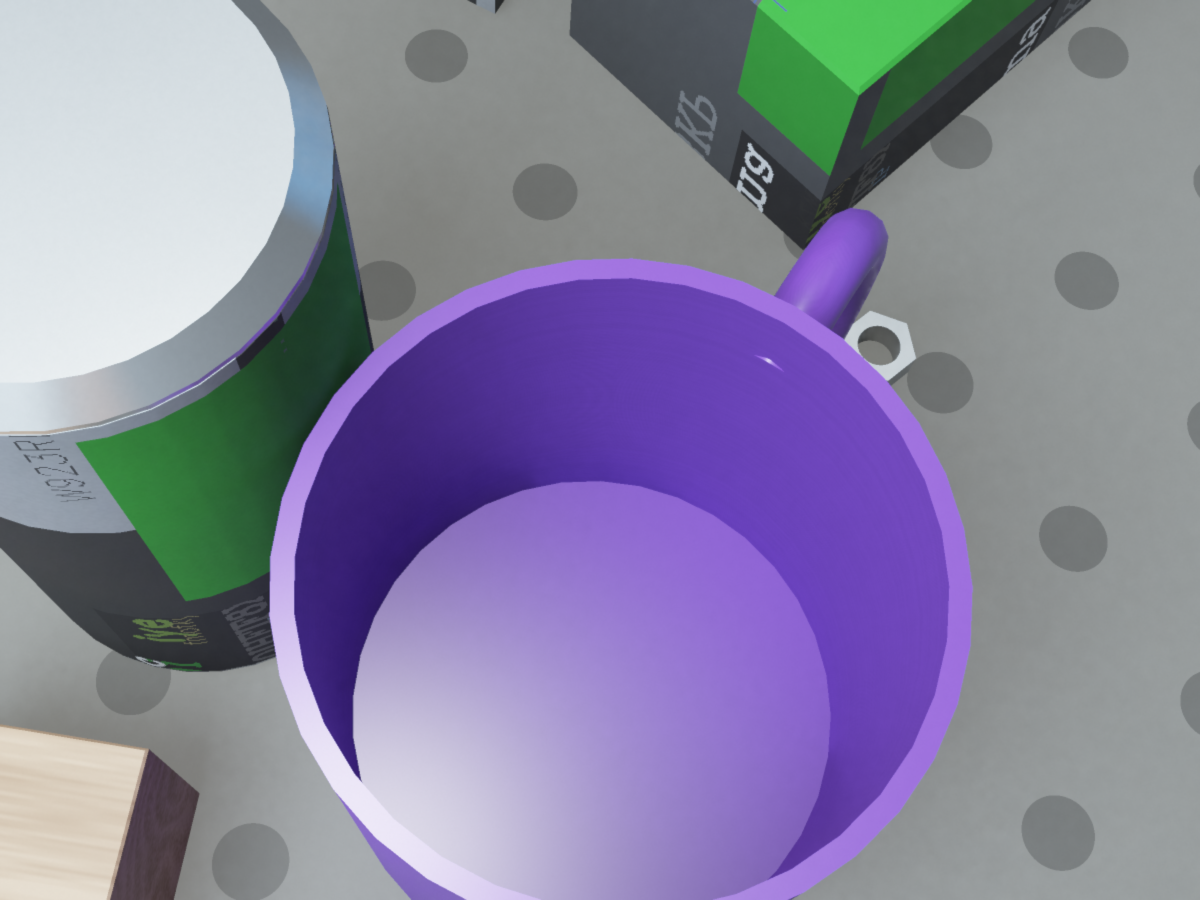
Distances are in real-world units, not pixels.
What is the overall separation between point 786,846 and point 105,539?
129 millimetres

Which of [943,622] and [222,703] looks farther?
[222,703]

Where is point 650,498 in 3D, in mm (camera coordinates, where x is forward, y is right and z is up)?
(296, 9, -9)

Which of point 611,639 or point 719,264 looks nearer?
point 611,639

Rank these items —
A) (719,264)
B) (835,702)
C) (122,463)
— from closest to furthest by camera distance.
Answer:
(122,463), (835,702), (719,264)

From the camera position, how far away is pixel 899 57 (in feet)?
0.89

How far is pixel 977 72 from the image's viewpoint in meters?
0.32

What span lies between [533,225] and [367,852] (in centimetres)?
12.5

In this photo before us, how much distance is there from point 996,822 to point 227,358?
0.17m

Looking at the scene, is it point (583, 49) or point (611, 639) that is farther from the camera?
point (583, 49)

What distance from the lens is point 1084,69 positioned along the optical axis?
33.9 centimetres

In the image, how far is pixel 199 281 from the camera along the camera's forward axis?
0.580 feet

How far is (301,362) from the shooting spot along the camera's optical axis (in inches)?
7.72

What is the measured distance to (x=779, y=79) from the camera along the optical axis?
0.28 meters

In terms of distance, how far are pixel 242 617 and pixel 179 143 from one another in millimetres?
94

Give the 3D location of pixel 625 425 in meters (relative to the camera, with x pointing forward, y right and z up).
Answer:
(0.270, 0.004, 0.004)

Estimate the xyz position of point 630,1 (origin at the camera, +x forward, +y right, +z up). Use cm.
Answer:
(30.6, 0.6, 8.5)

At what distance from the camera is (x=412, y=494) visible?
0.26 meters

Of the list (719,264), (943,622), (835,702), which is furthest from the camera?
(719,264)

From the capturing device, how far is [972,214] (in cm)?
32.5

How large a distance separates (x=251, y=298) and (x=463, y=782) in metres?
0.12

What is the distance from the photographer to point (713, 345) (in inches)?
9.22

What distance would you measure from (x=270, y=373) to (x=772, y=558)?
12.6 cm
